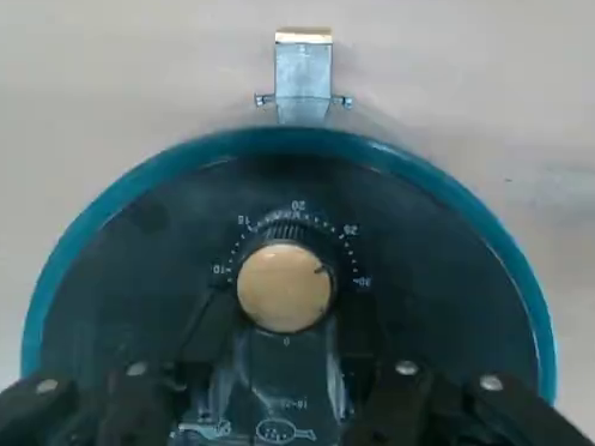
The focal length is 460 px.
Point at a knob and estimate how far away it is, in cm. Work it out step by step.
Position in the image: (285, 283)
Edges: (285, 224), (285, 332)
Apparent size = 332 - 224 = 108 px
True size ≈ 3.5 cm
Depth = focal length · true size / apparent size = 460 · 3.5 / 108 = 14.9 cm
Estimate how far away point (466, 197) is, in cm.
16.8
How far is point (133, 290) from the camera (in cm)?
17.1
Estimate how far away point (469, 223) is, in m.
0.167
